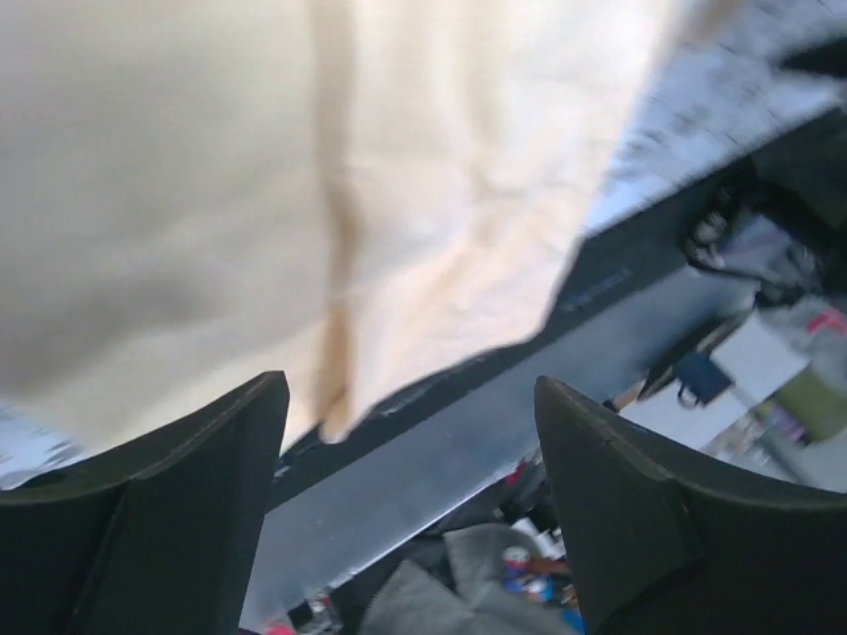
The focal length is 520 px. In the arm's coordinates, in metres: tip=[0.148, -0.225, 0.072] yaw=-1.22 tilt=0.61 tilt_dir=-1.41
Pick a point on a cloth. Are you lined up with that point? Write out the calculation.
Cloth: pixel (334, 192)
Spot straight below the gripper: (312, 257)
Gap right in the picture ≈ 0.011 m
Gap up in the picture ≈ 0.024 m
Picture right, in the arm's axes = (cos(yaw), sin(yaw)) = (cos(-1.22), sin(-1.22)) = (0.344, -0.939)
Picture up, in the arm's axes = (-sin(yaw), cos(yaw)) = (0.939, 0.344)
Move = gap right * picture right + gap up * picture up = 0.011 * (0.344, -0.939) + 0.024 * (0.939, 0.344) = (0.026, -0.002) m
New position = tip + move = (0.148, -0.225) + (0.026, -0.002) = (0.174, -0.227) m
Length of the move = sqrt(0.026^2 + (-0.002)^2) = 0.026 m
Lined up (within 0.02 m)? 0.026 >= 0.02, so no
